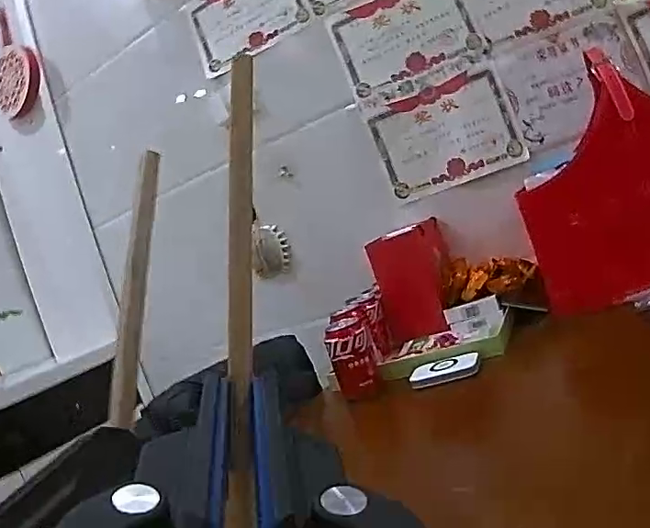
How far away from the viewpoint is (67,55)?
4.505 feet

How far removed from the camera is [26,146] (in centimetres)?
146.8

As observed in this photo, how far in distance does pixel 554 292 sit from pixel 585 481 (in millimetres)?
482

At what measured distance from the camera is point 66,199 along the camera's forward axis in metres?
1.45

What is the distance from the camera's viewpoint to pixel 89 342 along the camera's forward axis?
4.935 feet

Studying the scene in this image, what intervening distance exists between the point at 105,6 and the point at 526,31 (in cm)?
103.6

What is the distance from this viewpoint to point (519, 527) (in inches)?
14.44

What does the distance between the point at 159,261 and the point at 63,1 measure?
0.79m

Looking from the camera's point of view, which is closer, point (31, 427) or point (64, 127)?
point (31, 427)

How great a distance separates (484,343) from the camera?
2.584ft

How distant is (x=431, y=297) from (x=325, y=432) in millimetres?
334

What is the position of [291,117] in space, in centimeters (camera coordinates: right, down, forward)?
(-6.5, -30.1, 114.4)

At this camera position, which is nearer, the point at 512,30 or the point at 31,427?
the point at 512,30

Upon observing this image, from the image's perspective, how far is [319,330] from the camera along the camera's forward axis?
121.8 cm

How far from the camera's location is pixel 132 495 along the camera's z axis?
0.08m

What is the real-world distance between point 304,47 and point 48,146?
2.675 feet

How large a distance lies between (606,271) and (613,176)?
14.0 cm

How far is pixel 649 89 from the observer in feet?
2.78

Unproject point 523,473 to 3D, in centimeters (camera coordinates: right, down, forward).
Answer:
(17.4, 17.7, 44.1)

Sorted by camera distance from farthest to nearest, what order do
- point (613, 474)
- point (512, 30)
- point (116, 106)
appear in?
point (116, 106), point (512, 30), point (613, 474)

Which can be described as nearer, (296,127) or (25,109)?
(296,127)

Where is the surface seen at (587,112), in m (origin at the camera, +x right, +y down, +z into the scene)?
(0.472, -0.259, 0.905)

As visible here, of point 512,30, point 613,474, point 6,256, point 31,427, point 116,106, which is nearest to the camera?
point 613,474
